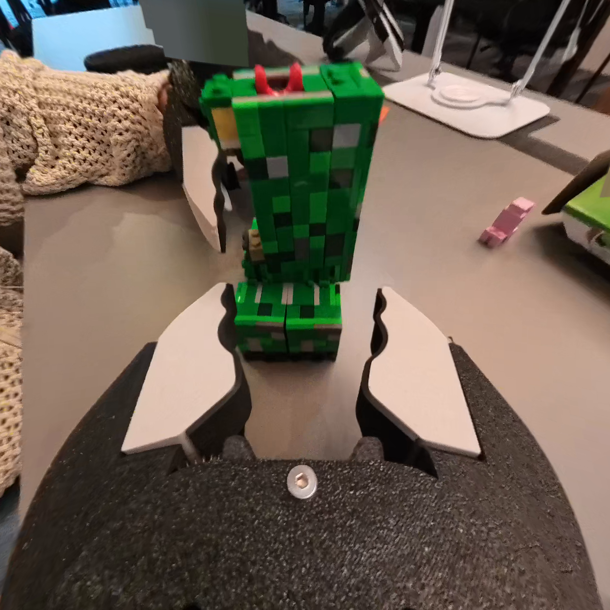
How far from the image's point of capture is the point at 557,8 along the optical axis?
1.110 meters

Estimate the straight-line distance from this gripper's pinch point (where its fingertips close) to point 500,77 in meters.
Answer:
2.752

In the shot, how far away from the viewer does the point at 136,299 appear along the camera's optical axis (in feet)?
0.719

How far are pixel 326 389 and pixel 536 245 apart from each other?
242 millimetres

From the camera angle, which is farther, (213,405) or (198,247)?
(198,247)

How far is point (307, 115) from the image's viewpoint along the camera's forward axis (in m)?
0.083

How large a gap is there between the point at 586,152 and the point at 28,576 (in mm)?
550

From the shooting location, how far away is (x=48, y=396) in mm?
176

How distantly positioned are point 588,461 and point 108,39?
1.366m

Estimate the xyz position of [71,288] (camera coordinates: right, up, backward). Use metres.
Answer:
(-0.208, 0.015, -0.228)

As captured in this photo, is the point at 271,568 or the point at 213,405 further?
the point at 213,405

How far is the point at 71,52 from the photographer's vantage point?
729 millimetres

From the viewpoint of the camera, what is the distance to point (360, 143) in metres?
0.092

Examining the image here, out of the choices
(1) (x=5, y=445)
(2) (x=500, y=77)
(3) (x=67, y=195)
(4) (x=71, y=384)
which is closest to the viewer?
(4) (x=71, y=384)

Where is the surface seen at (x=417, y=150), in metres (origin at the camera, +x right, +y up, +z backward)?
(0.150, 0.206, -0.341)

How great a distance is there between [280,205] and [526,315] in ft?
0.689

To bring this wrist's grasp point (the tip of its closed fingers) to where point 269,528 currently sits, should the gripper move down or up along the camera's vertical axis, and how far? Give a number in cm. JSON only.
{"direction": "down", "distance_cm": 4.8}

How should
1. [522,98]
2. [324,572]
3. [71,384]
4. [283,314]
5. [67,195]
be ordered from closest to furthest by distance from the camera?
[324,572] < [283,314] < [71,384] < [67,195] < [522,98]

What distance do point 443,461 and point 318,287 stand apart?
113 mm

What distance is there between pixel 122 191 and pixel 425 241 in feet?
1.145

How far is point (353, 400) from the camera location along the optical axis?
0.554 feet

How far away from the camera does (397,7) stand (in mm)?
3565

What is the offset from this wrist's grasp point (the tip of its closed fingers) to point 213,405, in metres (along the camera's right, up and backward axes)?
(-0.024, -0.036, 0.076)

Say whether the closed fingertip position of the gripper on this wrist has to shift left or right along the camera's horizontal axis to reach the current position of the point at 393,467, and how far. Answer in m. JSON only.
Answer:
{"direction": "right", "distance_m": 0.017}

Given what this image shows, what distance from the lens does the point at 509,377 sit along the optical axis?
174 mm

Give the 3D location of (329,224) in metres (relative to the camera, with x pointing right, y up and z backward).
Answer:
(0.011, 0.038, -0.121)
